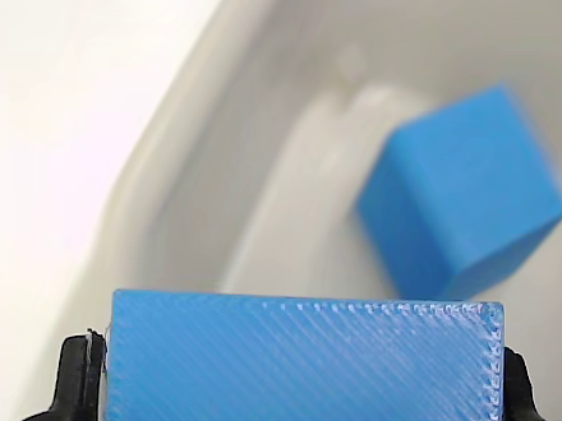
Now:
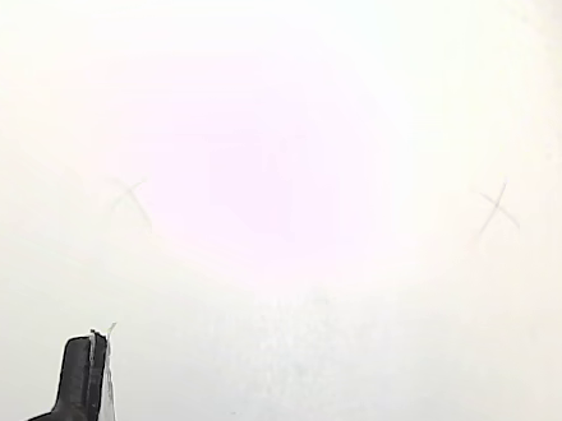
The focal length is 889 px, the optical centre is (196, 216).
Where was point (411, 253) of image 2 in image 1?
out of view
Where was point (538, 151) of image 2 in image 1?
out of view
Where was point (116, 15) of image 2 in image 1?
out of view
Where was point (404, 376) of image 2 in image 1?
out of view
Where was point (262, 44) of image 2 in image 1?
out of view
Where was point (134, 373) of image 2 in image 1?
out of view
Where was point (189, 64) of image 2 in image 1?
out of view
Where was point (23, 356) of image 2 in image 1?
out of view
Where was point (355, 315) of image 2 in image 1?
out of view
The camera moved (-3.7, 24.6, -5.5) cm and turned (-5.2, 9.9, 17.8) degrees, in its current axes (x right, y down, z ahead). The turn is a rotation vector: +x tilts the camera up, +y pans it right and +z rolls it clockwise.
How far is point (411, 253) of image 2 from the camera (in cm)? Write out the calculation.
In image 1: out of view, so can't triangulate
Depth by eye ~ 23.4 cm
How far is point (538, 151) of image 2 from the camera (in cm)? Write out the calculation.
In image 1: out of view, so can't triangulate
Depth by eye ~ 25.0 cm
